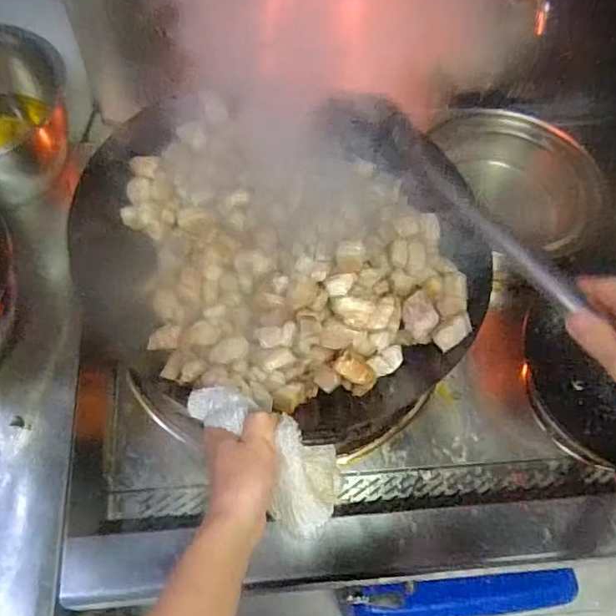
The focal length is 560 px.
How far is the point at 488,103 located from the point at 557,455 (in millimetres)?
572

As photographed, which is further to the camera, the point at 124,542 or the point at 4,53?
the point at 4,53

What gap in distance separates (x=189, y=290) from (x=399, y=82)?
1.907ft

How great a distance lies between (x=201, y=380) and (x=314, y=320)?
0.465 ft

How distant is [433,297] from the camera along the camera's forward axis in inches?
26.27

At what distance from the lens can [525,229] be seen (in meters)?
0.966

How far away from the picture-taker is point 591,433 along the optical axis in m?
0.754

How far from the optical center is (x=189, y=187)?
2.323ft

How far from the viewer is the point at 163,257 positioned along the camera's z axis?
0.691 meters

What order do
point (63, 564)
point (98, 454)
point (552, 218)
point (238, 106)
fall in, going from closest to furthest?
point (63, 564)
point (98, 454)
point (552, 218)
point (238, 106)

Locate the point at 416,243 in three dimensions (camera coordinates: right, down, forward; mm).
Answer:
(129, -77, 698)

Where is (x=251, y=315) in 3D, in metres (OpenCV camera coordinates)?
(-0.069, 0.011, 0.681)

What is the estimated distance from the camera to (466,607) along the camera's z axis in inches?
39.56

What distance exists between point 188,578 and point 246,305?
1.151ft

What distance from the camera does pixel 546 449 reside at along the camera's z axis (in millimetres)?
743

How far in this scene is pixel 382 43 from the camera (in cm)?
99.6

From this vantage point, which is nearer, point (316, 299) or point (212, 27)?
point (316, 299)

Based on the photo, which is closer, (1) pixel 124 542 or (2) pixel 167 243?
(1) pixel 124 542

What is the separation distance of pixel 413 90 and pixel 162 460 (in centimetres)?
74.9

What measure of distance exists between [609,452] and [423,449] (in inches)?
9.31

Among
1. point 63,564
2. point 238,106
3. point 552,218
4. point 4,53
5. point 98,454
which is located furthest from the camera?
point 238,106

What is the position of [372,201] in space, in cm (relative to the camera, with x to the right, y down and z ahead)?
(7.7, -12.7, 69.8)

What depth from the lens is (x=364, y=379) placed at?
2.002ft
